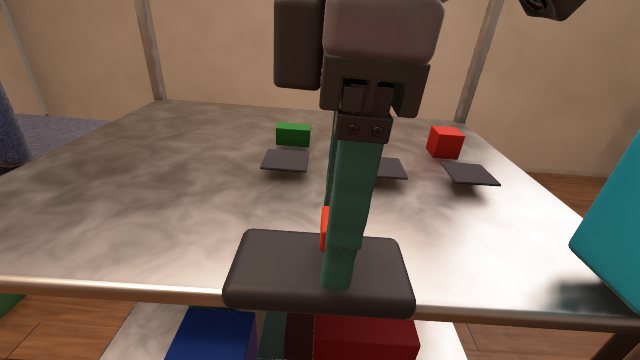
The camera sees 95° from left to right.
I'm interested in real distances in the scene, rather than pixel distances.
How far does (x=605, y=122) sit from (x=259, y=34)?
9.505 ft

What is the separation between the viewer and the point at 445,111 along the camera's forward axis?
2.430 metres

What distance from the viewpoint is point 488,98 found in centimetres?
237.1

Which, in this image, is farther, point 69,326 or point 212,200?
point 69,326

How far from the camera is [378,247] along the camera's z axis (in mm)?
231

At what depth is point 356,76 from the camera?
0.348ft

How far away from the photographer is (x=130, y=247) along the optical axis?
0.259 metres

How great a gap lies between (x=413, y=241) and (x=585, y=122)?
3.069 metres

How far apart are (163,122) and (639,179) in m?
0.619

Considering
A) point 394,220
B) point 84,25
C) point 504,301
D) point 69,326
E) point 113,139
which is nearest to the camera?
point 504,301

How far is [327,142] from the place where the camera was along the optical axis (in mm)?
506

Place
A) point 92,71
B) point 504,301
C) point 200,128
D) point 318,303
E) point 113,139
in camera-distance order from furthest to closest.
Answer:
point 92,71 > point 200,128 > point 113,139 > point 504,301 > point 318,303

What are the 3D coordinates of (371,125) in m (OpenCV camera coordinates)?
(0.020, -0.021, 0.115)

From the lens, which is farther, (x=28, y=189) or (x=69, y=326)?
(x=69, y=326)

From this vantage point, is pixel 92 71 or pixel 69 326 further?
pixel 92 71

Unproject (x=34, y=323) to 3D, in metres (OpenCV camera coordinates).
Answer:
(-1.097, 0.551, 1.130)

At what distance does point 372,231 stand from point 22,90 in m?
3.035

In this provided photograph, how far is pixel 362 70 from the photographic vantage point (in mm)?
105

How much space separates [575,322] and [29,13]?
328.9 centimetres

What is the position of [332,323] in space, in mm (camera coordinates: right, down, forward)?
(21, 241, 495)

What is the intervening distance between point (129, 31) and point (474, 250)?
273.2 centimetres

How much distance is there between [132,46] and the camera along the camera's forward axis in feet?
7.351

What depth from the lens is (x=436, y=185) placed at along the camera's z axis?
0.399 metres
